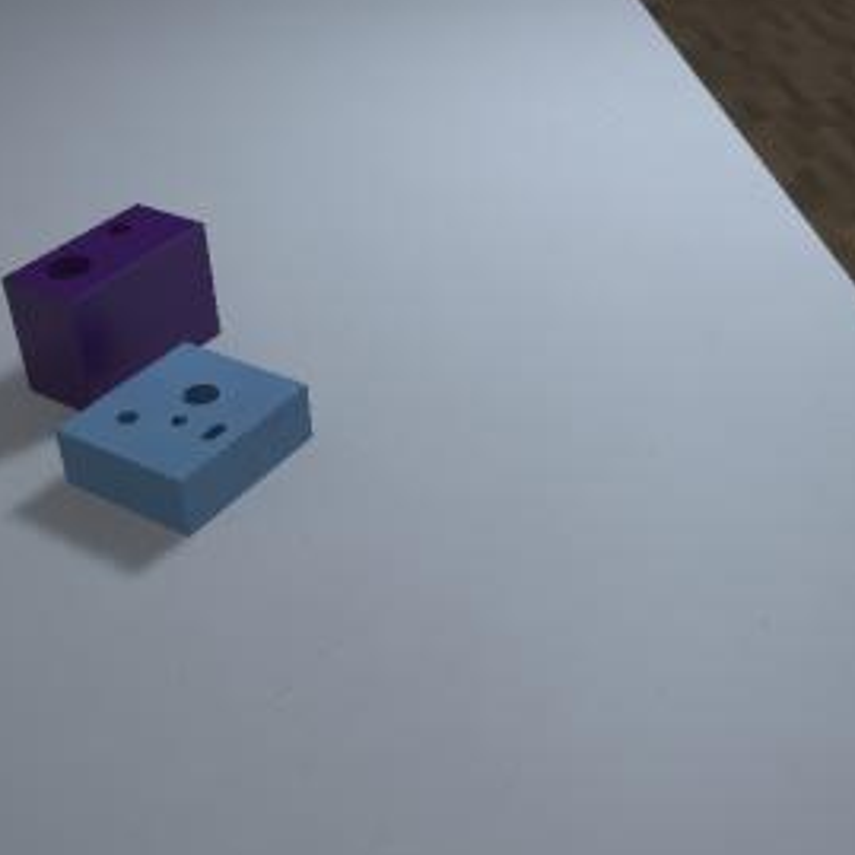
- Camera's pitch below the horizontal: 35°
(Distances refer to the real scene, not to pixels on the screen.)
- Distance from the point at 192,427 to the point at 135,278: 9 cm
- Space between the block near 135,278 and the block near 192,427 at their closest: 2 cm
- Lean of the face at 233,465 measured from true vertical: 1°
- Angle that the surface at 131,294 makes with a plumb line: 0°
